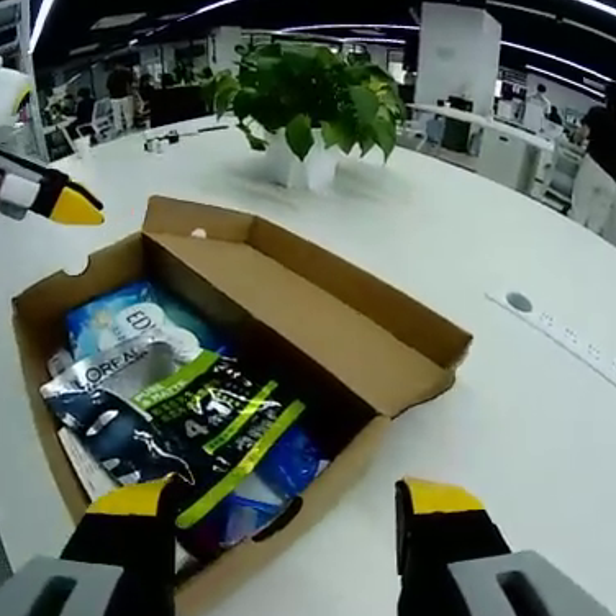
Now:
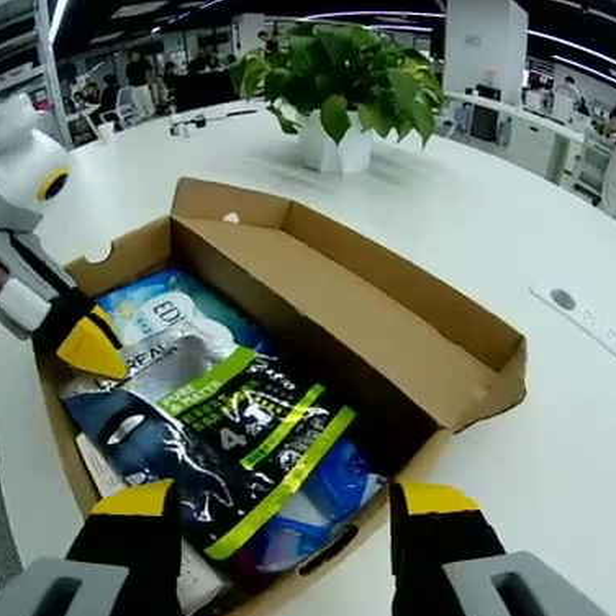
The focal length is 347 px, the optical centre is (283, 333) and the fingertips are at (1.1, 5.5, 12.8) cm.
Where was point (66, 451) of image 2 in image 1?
[49, 443]
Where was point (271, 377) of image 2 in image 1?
[231, 376]
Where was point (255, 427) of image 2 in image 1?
[216, 419]
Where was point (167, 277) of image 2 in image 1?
[139, 289]
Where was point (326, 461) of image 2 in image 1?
[279, 447]
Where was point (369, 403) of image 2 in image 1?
[316, 396]
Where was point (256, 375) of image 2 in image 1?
[218, 375]
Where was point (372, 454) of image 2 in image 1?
[320, 441]
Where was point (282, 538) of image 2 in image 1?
[242, 516]
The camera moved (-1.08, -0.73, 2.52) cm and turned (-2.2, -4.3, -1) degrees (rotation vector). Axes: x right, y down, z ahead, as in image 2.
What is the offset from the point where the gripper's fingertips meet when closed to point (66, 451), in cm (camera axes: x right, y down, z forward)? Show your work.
In image 1: (49, 443)
Lens distortion: noticeable, but triangulation still works here
Corrected for the turn = (49, 443) rotated by (2.2, 4.3, 1) degrees = (86, 420)
Disparity in y = 420 − 451 = -31 px
Pixels from centre = 420 − 333 = 87 px
Depth = (focal length × move down − pixels from centre × move ahead) ÷ disparity = (347 × (-0.73) − 87 × 2.52) ÷ (-31) = (-253.31 − 219.24) ÷ (-31) = -472.55 ÷ (-31) = 15.2 cm
Right of the camera ≈ -11.7 cm
Down from the camera ≈ 6.4 cm
From the fingertips = (right, down, depth) − fingertips = (-11.7, 6.4, 15.2) − (1.1, 5.5, 12.8) = (-12.8, 0.9, 2.4) cm
If I closed now, would that point be between the fingertips? no
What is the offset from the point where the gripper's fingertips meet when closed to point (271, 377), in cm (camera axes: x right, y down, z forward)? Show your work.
In image 1: (231, 376)
Lens distortion: small
Corrected for the turn = (231, 376) rotated by (2.2, 4.3, 1) degrees = (257, 362)
Disparity in y = 362 − 377 = -15 px
Pixels from centre = 362 − 333 = 29 px
Depth = (focal length × move down − pixels from centre × move ahead) ÷ disparity = (347 × (-0.73) − 29 × 2.52) ÷ (-15) = (-253.31 − 73.08) ÷ (-15) = -326.39 ÷ (-15) = 21.8 cm
Right of the camera = (x − centre x) × depth ÷ focal length = (271 − 283) × 21.8 ÷ 347 = -0.8 cm
Down from the camera = (y − centre y) × depth ÷ focal length = (377 − 333) × 21.8 ÷ 347 = 2.8 cm
From the fingertips = (right, down, depth) − fingertips = (-0.8, 2.8, 21.8) − (1.1, 5.5, 12.8) = (-1.9, -2.7, 9.0) cm
If I closed now, would that point be between the fingertips? no
